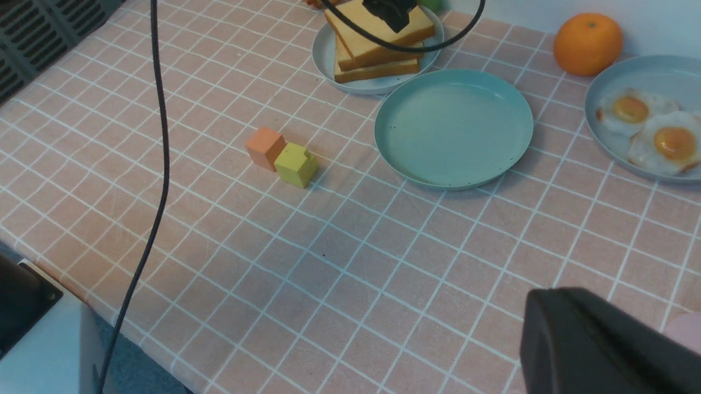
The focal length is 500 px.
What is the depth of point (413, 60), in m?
0.681
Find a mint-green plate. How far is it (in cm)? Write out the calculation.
Location: (453, 122)
Endpoints: (374, 129), (532, 129)
Apparent size = 532 - 374 = 158 px
Actual size: about 19.0 cm
Distance = focal length * actual size / apparent size = 500 * 19.0 / 158 = 60.1 cm
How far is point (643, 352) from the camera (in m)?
0.075
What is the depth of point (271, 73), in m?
0.748
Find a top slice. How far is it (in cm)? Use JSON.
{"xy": [363, 50], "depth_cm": 66.5}
